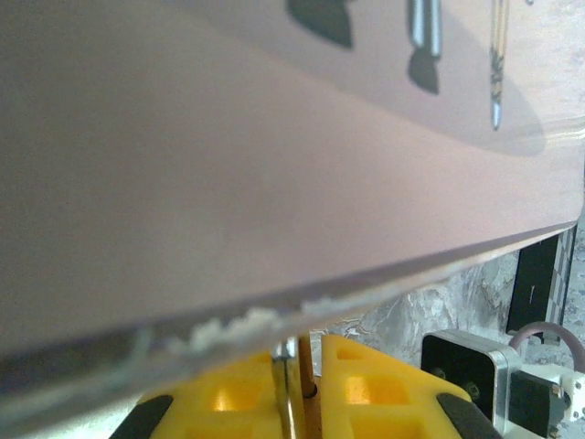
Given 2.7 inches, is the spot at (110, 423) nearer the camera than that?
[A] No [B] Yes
A
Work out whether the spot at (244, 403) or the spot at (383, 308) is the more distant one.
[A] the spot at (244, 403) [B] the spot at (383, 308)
B
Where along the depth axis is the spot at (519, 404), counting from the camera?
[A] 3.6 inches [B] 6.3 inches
B
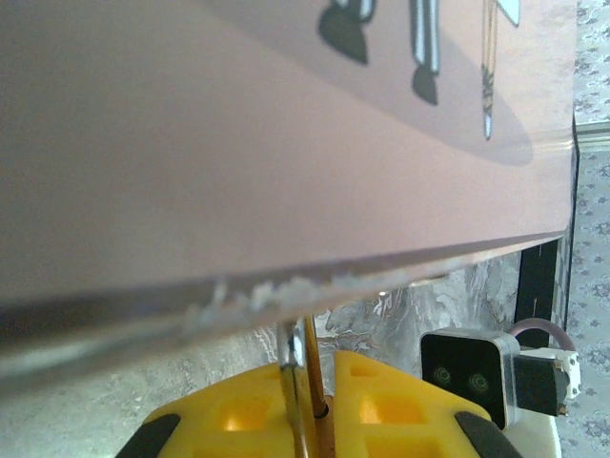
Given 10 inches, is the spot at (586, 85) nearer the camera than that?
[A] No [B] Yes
A
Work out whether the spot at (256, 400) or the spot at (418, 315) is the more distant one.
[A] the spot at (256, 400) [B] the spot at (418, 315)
B
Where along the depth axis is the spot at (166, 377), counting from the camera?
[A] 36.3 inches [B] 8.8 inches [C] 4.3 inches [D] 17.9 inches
C
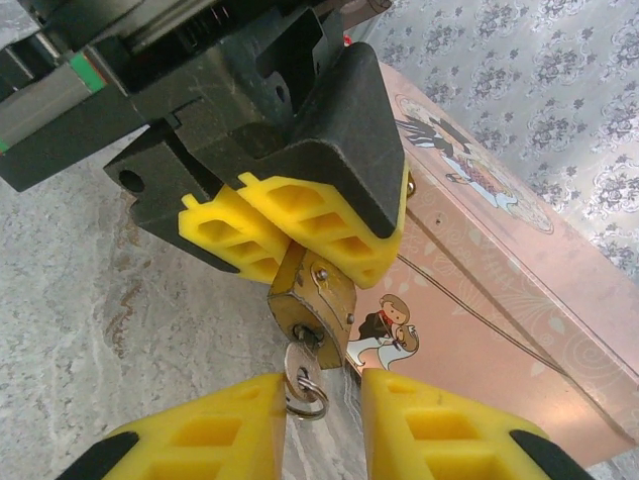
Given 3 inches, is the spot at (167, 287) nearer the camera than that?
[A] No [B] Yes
A
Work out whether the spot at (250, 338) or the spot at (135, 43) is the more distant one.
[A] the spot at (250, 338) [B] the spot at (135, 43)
A
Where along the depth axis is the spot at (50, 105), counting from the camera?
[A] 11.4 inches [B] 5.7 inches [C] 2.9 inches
C
